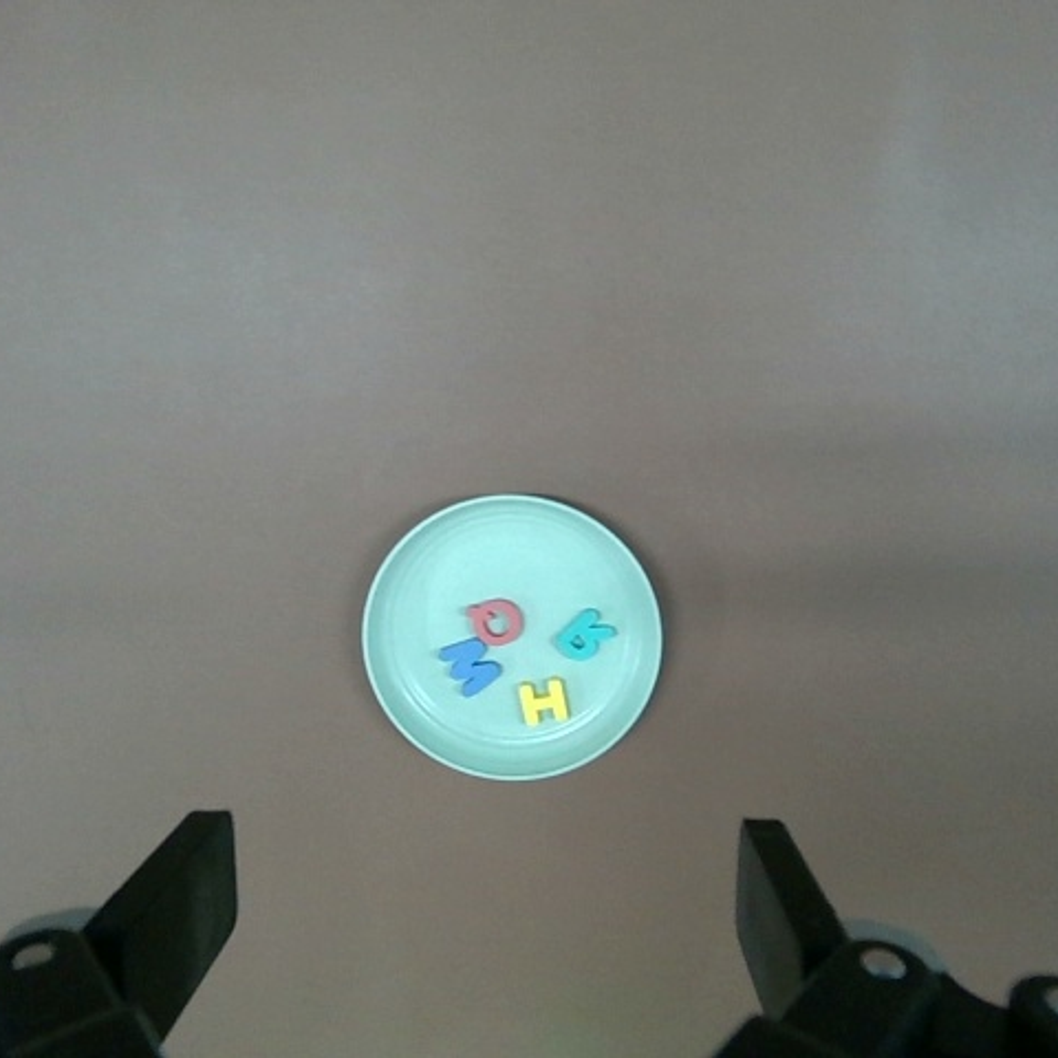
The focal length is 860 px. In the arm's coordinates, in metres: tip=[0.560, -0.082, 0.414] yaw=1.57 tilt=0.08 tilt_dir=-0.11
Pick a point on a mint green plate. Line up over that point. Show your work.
Mint green plate: pixel (532, 552)
Going straight down, the gripper lands at: (533, 525)
Offset right in the image ≈ -0.002 m
Offset up in the image ≈ -0.019 m
Image right, in the arm's axes = (cos(yaw), sin(yaw)) = (cos(1.57), sin(1.57)) = (0.001, 1.000)
Image up, in the arm's axes = (-sin(yaw), cos(yaw)) = (-1.000, 0.001)
Move = offset right × image right + offset up × image up = -0.002 × (0.001, 1.000) + (-0.019) × (-1.000, 0.001) = (0.019, -0.002) m
Target = tip + move = (0.560, -0.082) + (0.019, -0.002) = (0.579, -0.084) m
Length of the move = √(0.019² + (-0.002)²) = 0.019 m
Lined up before moving (within 0.02 m)? 0.019 < 0.02, so yes
